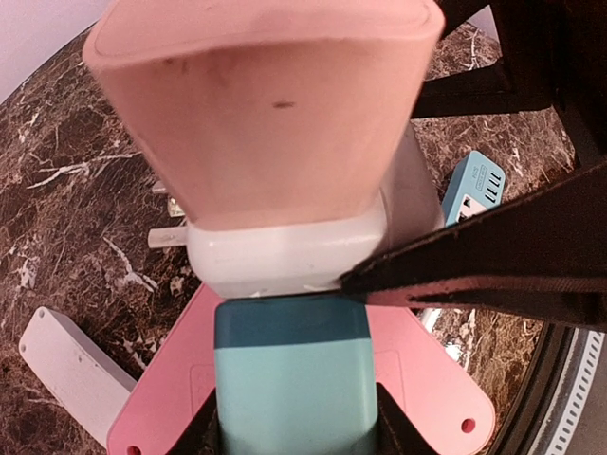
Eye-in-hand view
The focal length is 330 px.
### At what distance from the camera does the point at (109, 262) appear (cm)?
25.0 centimetres

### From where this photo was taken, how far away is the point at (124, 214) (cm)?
26.6 centimetres

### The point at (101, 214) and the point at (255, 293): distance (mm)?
251 millimetres

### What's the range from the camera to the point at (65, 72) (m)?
0.316 metres

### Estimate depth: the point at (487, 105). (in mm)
97 millimetres

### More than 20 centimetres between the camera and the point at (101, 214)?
yes

